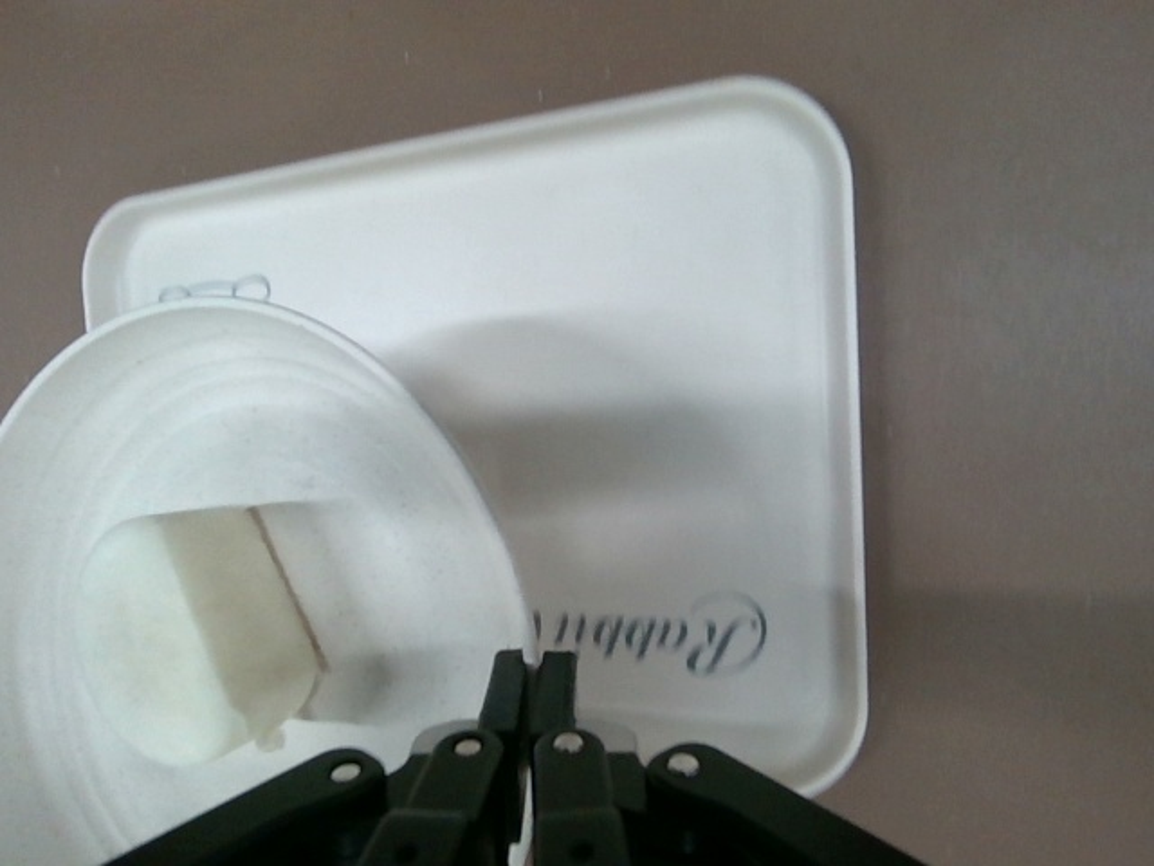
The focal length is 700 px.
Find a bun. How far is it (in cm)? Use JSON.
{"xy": [199, 632], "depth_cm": 16.4}
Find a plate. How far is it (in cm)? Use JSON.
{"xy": [404, 453], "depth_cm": 18.0}
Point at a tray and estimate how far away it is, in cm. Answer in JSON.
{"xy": [722, 359], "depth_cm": 22.1}
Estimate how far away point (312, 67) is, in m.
0.27
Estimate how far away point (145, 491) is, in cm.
20.6
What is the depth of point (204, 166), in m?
0.29
